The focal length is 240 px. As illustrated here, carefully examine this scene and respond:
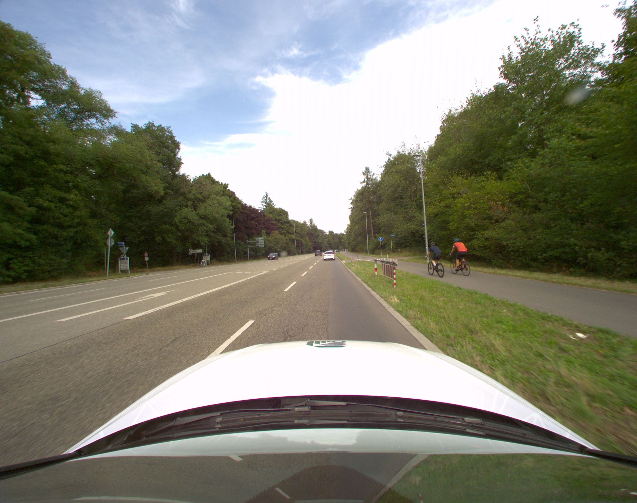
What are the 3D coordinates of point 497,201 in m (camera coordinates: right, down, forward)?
(9.11, -2.53, 12.46)

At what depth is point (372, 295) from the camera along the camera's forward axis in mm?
8058

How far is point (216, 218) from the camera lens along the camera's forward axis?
36481 millimetres

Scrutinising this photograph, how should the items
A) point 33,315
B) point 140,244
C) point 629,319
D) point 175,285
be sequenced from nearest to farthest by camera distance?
point 629,319 → point 33,315 → point 175,285 → point 140,244

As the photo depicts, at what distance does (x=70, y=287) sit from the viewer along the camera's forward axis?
13854 millimetres

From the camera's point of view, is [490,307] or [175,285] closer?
[490,307]

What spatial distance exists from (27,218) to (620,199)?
30955 mm

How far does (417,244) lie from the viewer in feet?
129

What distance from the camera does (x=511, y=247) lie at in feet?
33.1

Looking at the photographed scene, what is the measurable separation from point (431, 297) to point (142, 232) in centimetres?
3903

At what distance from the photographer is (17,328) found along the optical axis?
5523 mm

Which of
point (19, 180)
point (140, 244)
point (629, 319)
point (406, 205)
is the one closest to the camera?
point (629, 319)

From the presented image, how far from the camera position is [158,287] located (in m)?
12.1

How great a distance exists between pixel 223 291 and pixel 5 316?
5.82m

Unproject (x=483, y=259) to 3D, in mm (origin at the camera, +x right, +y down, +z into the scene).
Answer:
(10059, 568, 14972)

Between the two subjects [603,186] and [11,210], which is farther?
[11,210]

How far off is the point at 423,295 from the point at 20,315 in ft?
39.1

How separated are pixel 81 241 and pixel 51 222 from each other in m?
3.32

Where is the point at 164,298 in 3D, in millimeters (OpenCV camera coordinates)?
(-5850, 1773, 8777)

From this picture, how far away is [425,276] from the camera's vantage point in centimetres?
1133

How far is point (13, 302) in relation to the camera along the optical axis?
9.31 m

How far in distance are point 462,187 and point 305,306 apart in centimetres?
1315

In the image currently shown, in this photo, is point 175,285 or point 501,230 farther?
point 175,285
